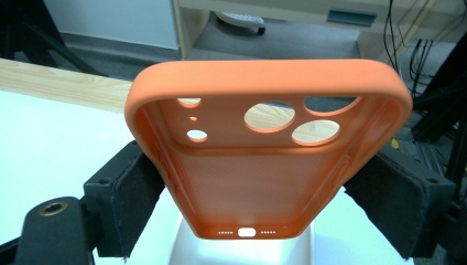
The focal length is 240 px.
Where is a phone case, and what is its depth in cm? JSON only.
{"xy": [259, 166], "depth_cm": 9.0}
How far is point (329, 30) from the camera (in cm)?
180.2
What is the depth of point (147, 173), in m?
0.080
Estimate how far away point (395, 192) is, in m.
0.071
